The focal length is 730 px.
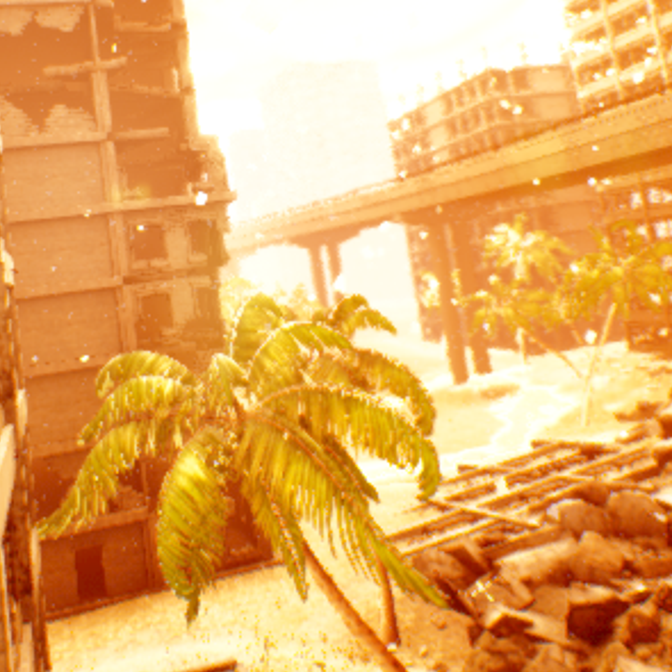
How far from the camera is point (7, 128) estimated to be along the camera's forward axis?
90.9 ft

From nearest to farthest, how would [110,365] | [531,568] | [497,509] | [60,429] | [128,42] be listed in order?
[110,365]
[531,568]
[60,429]
[128,42]
[497,509]

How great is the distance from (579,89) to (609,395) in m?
28.6

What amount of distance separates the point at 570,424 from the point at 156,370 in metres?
47.3

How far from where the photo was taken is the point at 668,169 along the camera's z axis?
63.4 m

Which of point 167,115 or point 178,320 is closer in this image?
point 178,320

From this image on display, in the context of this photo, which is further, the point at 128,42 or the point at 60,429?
the point at 128,42

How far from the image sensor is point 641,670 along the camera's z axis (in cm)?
1929

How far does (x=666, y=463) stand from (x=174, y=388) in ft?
79.5

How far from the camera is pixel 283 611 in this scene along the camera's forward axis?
2873 cm

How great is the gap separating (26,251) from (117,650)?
48.7 ft

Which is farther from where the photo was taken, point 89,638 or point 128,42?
point 128,42

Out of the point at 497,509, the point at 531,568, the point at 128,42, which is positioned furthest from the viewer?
the point at 497,509

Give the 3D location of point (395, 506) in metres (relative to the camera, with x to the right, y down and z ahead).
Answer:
(2.51, 7.86, 38.89)

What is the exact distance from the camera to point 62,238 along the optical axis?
94.8ft

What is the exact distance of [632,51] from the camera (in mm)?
67680

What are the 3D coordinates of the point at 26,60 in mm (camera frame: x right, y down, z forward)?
(-16134, -14226, 34160)

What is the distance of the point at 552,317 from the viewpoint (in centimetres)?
6478

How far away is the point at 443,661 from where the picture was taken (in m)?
22.4

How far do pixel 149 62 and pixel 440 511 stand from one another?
90.5 ft

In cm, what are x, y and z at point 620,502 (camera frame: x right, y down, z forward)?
(990, 552, 2989)

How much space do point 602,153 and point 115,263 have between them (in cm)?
3388

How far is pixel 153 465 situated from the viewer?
37.1 m
